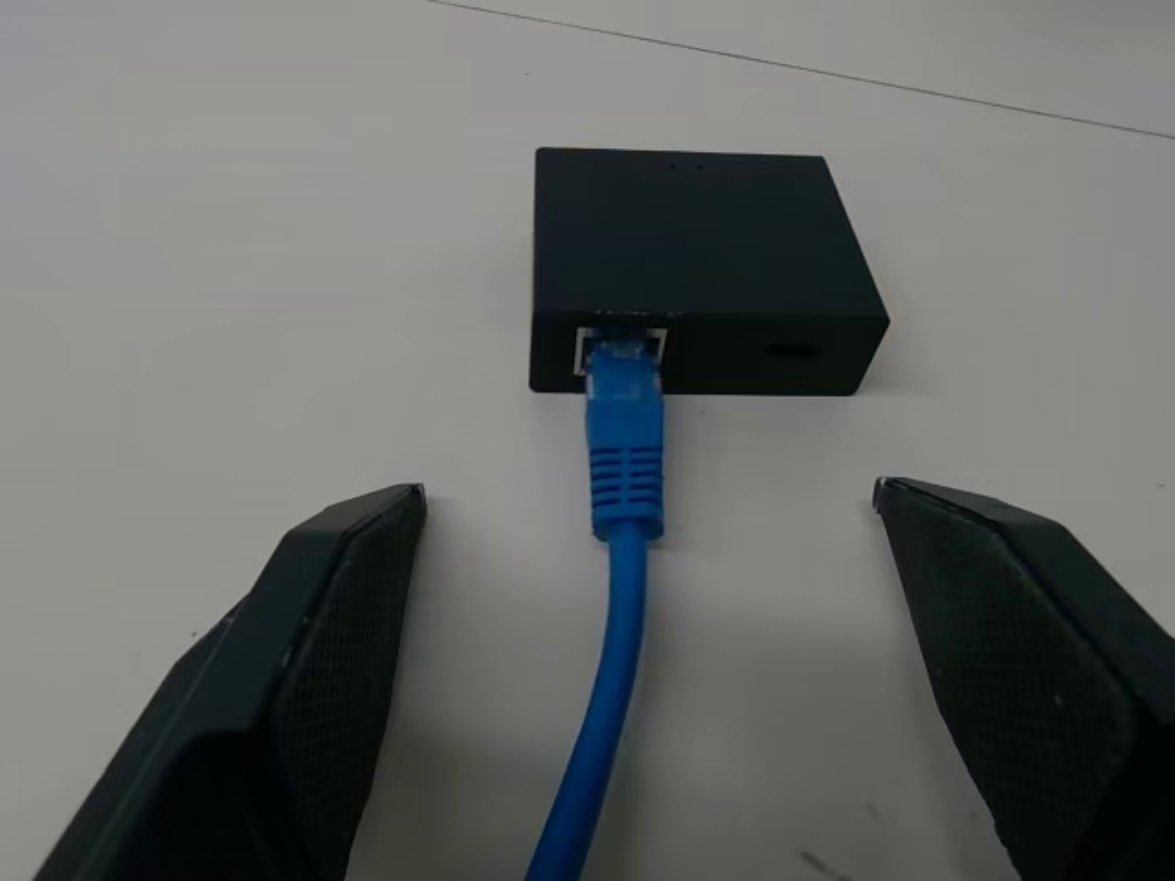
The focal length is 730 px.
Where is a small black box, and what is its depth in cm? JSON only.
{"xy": [724, 256], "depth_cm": 11.1}
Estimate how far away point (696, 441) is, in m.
0.113
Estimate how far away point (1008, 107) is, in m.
0.187
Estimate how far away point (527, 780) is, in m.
0.083
